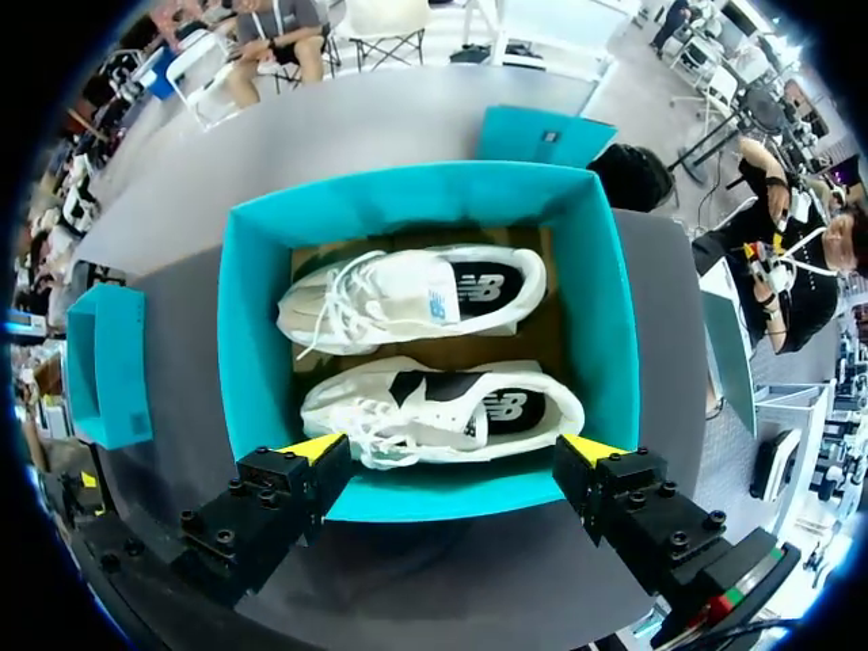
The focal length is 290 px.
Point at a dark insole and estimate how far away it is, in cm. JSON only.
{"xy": [490, 285], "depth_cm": 28.7}
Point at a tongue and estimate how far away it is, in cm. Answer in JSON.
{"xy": [414, 281], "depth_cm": 23.8}
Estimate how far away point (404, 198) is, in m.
0.26
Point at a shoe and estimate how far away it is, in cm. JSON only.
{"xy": [404, 412], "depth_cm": 23.9}
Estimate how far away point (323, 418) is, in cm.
26.5
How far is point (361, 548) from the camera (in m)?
0.32
